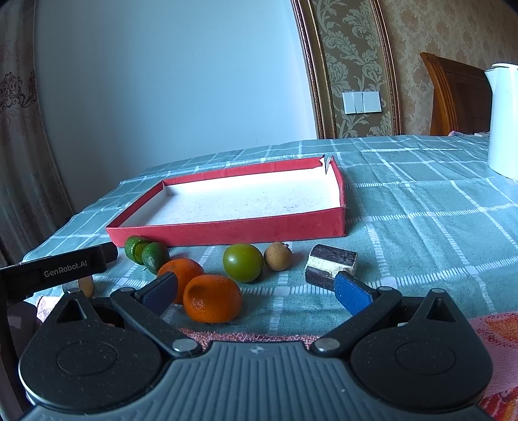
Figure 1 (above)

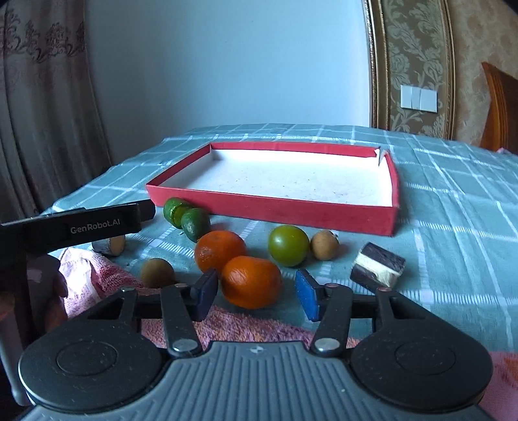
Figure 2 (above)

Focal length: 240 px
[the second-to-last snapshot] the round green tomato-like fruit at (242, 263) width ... 35 millimeters.
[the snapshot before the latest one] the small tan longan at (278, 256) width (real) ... 25 millimeters.
